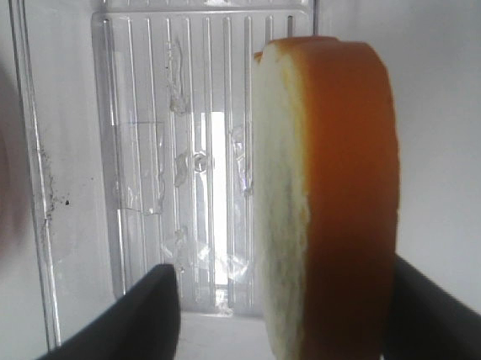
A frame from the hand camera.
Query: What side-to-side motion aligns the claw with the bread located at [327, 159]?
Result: It's 12 mm to the right.
